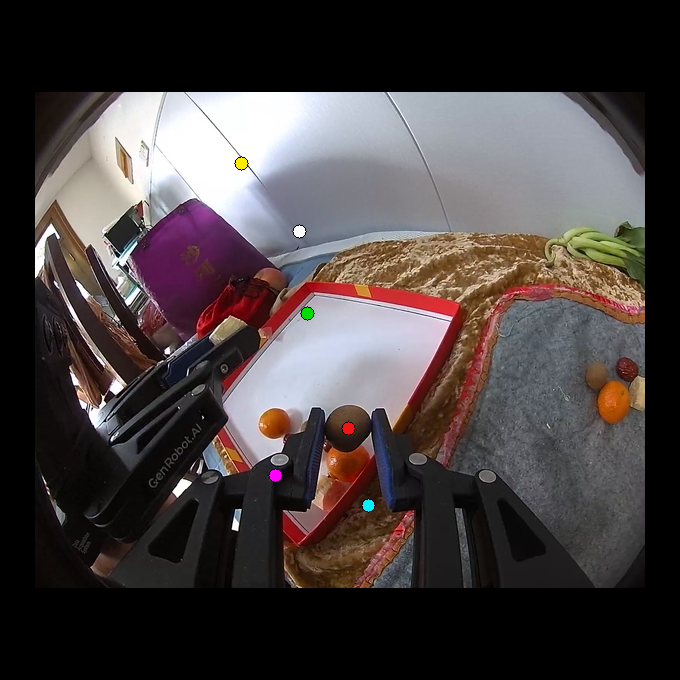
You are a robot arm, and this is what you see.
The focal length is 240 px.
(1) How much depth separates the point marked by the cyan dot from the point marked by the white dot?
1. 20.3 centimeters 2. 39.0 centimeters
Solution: 2
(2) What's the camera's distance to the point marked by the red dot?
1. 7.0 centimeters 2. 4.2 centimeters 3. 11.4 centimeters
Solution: 3
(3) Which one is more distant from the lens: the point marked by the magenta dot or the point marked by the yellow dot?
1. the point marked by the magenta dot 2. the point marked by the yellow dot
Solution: 2
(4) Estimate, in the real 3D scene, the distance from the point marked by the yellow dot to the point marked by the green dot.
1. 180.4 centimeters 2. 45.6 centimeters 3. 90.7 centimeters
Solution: 2
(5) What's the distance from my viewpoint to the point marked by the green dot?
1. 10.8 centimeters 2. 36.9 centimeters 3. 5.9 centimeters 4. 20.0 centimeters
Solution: 2
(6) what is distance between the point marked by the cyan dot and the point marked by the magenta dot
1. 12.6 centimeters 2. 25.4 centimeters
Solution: 1
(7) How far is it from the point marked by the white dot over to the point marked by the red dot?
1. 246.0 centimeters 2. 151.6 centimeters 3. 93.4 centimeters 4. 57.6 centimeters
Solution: 4
